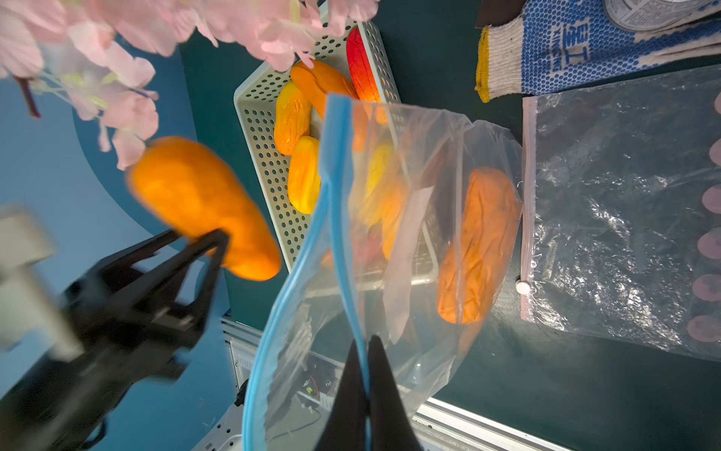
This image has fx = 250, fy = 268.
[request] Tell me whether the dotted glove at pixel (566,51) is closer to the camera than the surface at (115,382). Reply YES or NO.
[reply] NO
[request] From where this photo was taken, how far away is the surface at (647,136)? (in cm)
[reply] 24.4 cm or so.
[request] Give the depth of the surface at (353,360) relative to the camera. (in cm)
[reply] 8.3 cm from the camera.
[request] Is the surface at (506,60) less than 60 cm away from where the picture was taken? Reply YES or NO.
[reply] YES
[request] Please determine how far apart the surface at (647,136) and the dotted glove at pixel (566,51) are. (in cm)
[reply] I get 11.0 cm.
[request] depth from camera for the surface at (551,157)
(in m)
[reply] I'd estimate 0.284 m.
